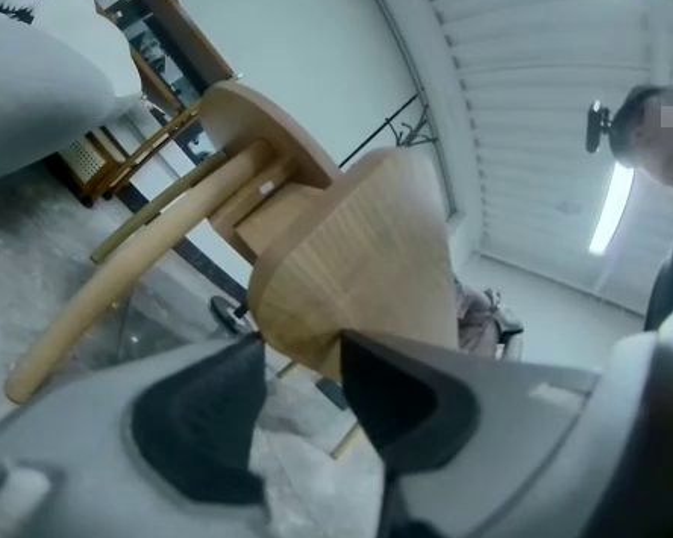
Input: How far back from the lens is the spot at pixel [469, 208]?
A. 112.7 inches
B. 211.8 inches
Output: A
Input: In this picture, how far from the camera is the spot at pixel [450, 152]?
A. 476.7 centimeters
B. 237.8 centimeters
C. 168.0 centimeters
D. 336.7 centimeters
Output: B
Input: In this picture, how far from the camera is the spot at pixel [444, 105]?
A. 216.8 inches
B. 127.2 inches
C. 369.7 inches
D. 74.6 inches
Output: D
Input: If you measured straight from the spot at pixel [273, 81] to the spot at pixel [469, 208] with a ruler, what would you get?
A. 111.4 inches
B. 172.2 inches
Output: A
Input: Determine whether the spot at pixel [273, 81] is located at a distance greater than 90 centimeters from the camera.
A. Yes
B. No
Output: A
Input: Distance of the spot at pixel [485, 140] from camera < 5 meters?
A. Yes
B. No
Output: A
